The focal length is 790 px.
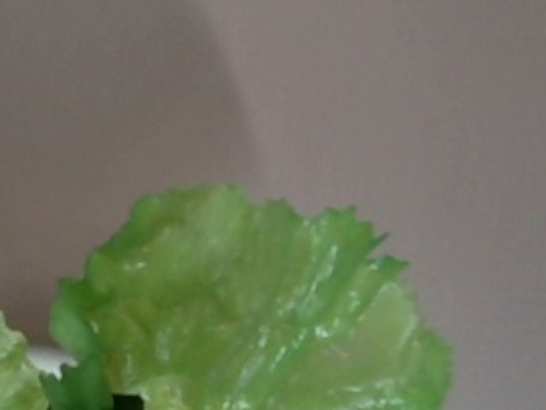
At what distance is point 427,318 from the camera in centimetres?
33.1

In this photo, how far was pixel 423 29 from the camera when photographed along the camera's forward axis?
31.2 cm

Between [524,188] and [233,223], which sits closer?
[233,223]

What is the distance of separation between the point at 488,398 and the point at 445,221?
3.02 inches

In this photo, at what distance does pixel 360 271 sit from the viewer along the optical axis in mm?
175

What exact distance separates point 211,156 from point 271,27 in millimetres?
55

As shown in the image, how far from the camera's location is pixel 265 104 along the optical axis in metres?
0.308

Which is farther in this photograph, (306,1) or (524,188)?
(524,188)

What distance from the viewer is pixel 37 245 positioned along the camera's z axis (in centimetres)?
30.5

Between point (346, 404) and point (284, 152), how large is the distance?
0.155 metres

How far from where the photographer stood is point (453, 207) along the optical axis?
0.325 metres

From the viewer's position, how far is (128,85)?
0.300 metres

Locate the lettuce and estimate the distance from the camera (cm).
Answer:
[257, 348], 16.7 cm

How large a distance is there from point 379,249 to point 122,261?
6.85 inches

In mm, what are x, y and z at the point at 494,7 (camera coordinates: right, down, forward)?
(84, -76, 315)

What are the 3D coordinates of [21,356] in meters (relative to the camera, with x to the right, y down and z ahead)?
(-0.057, 0.035, 0.173)

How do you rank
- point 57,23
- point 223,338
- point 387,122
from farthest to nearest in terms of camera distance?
point 387,122 > point 57,23 > point 223,338

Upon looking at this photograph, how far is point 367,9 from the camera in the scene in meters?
0.308
